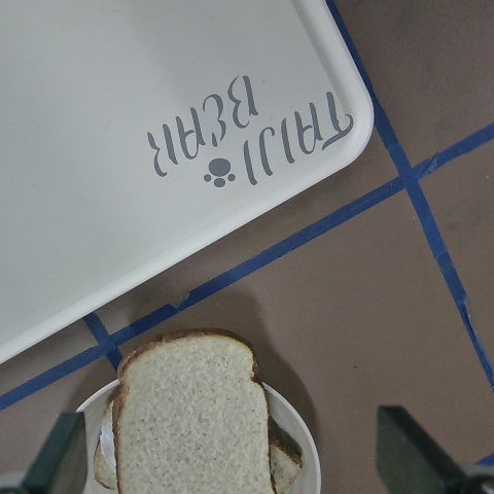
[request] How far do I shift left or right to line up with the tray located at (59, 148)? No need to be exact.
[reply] Left by 0.10 m
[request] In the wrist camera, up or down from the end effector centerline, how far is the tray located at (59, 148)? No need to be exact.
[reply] Up by 0.11 m
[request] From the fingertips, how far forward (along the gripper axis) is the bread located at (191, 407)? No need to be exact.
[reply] 0.15 m
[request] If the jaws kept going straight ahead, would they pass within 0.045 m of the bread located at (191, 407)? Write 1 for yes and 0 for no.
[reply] 0
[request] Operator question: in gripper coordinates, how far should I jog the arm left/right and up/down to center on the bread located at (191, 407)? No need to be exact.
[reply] Left by 0.01 m, then down by 0.06 m
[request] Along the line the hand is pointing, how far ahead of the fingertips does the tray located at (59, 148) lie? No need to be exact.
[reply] 0.17 m
